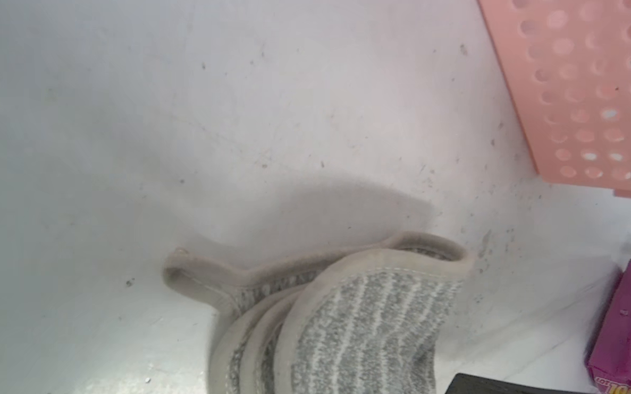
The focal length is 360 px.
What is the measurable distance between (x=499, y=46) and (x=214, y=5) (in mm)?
169

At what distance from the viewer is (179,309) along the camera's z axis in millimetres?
123

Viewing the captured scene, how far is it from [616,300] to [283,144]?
0.445 meters

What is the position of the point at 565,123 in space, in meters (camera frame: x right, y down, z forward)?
(0.150, -0.041, 0.223)

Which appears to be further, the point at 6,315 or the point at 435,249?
the point at 435,249

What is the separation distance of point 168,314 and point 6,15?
0.091 metres

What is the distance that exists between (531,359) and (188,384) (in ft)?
1.005

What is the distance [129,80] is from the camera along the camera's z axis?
108 mm

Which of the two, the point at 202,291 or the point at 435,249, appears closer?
the point at 202,291

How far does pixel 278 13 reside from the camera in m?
0.135

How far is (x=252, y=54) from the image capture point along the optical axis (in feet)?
0.428

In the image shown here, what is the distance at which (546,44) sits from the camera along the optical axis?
19.8cm

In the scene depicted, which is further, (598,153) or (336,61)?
(598,153)

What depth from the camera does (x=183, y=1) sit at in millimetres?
115

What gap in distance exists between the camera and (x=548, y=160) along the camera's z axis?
0.251 metres

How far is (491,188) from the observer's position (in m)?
0.238

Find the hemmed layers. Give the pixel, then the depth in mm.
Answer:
(366, 343), 151 mm

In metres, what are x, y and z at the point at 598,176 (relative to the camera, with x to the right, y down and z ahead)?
(0.180, -0.012, 0.235)
